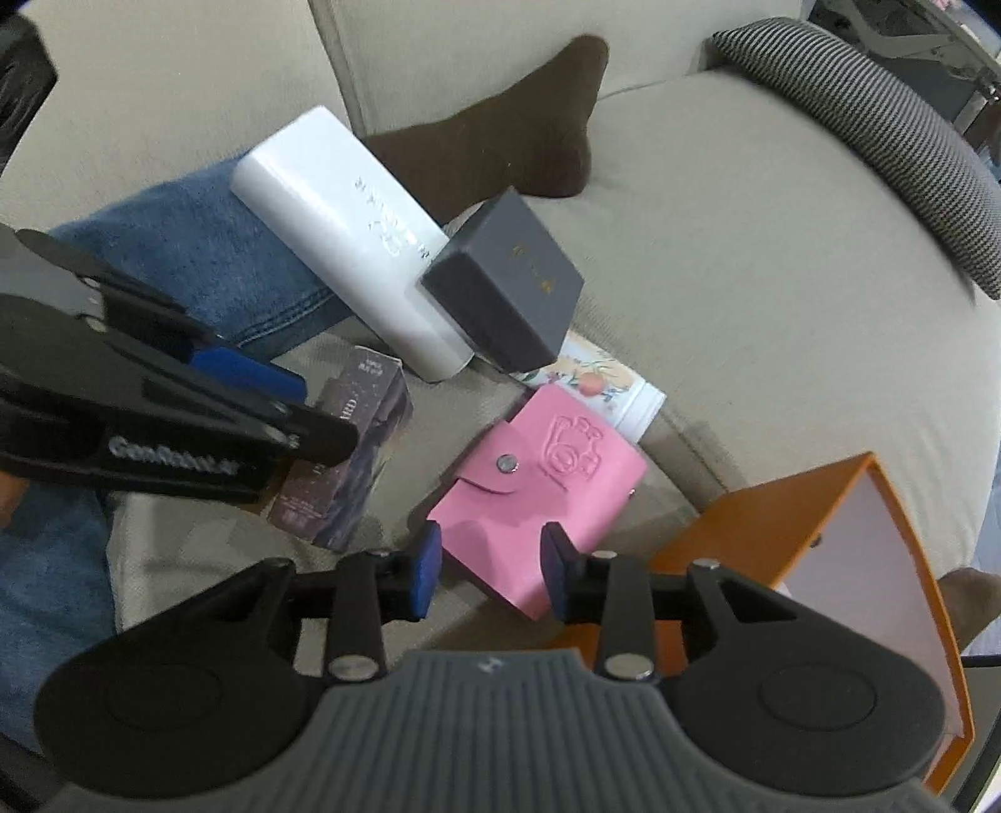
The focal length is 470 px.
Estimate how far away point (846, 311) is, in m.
0.314
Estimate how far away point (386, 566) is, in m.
0.097
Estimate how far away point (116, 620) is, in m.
0.205
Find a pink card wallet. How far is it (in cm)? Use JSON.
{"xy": [557, 464], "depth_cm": 23.1}
